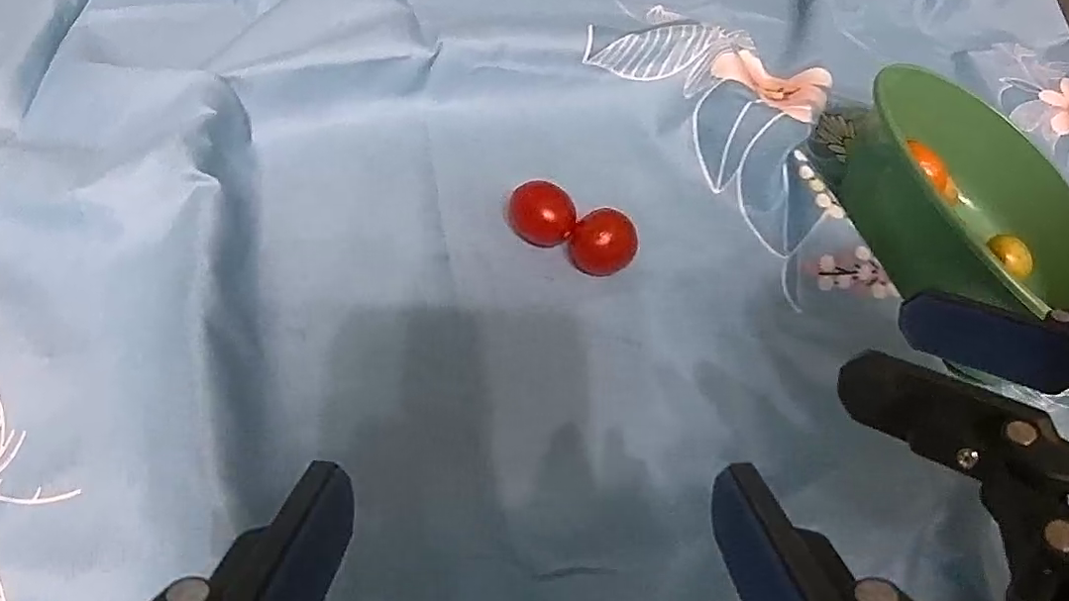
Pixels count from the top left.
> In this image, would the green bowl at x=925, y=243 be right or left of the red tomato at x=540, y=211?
Right
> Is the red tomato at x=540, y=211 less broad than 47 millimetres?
Yep
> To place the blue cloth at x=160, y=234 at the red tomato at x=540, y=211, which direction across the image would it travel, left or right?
Right
